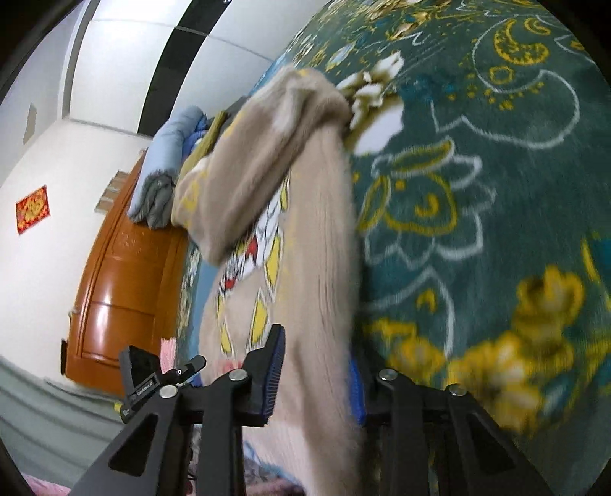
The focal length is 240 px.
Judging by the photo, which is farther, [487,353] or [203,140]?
[203,140]

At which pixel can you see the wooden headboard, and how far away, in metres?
(122, 275), 0.940 metres

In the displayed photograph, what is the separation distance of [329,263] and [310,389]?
0.223ft

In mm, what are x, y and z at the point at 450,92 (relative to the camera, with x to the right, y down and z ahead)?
(83, -104, 90)

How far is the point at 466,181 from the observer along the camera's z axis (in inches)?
3.27

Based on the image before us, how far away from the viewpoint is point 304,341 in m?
0.122

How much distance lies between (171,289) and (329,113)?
1.212 m

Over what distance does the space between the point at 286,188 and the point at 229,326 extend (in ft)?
0.516

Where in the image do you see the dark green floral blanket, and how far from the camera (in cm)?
[497,183], 7.1 cm

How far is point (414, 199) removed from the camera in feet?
0.350

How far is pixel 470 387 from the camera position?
0.066 meters

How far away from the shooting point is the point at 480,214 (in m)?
0.077

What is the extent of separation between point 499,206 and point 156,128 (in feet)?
7.806

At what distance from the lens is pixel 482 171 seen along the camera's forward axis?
0.076m

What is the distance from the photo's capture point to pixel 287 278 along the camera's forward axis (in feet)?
0.507

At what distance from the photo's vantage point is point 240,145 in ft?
0.701

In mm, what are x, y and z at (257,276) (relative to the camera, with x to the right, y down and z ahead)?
(-48, 7, 213)

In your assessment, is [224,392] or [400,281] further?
[400,281]

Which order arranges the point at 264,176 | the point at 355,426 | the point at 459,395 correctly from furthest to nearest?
the point at 264,176, the point at 355,426, the point at 459,395
